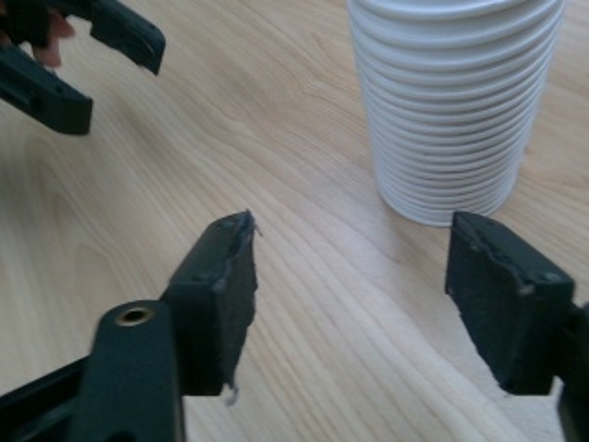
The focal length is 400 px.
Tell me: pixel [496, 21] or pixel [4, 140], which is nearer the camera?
Pixel [496, 21].
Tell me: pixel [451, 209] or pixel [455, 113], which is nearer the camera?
Pixel [455, 113].
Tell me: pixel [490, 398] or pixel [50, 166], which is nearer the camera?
Pixel [490, 398].
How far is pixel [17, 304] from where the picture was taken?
24.3 centimetres.
